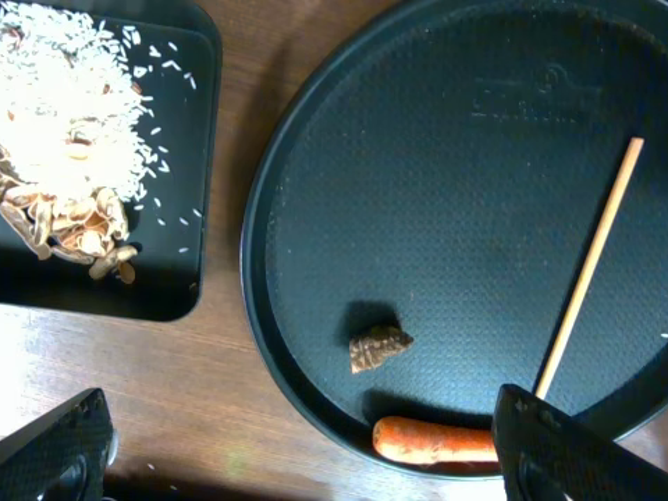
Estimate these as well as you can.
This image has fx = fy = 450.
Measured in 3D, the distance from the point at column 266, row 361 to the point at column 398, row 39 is 23.0 cm.
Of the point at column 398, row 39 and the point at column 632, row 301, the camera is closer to the point at column 398, row 39.
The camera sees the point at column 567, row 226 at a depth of 33.1 cm.
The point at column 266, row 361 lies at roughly 32.1 cm from the camera.
